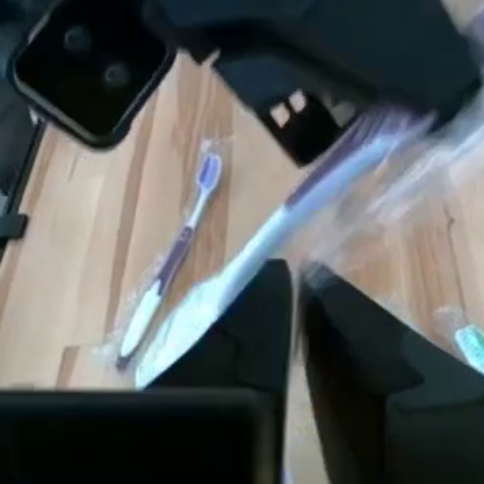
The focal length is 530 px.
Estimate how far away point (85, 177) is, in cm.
52.1
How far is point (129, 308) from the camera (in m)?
0.414
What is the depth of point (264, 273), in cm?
9.7
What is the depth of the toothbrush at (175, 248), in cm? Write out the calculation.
Actual size ≈ 18.4 cm
Endpoints: (121, 368), (218, 155)
Apparent size = sqrt((218 - 121)^2 + (368 - 155)^2) = 234 px
Distance = focal length * actual size / apparent size = 530 * 18.4 / 234 = 41.7 cm
